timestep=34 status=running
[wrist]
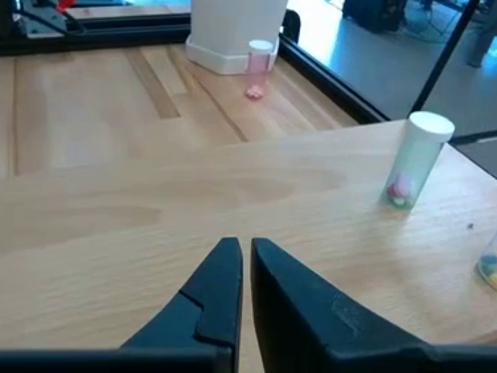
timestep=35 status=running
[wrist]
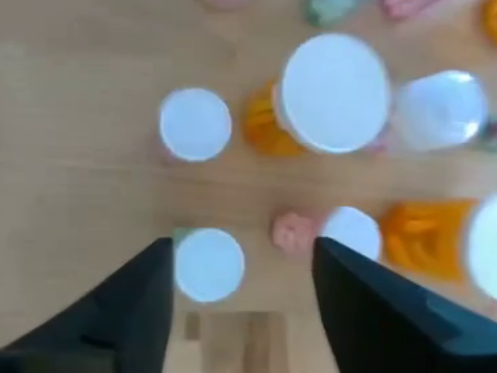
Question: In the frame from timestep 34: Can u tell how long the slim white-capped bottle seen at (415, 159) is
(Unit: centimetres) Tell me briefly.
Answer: About 6.4 centimeters.

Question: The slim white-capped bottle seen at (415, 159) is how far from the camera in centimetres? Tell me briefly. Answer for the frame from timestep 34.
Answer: Estimated at 27.1 centimeters.

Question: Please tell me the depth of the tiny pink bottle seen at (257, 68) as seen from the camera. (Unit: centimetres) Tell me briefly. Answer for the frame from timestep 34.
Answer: 48.4 centimeters or so.

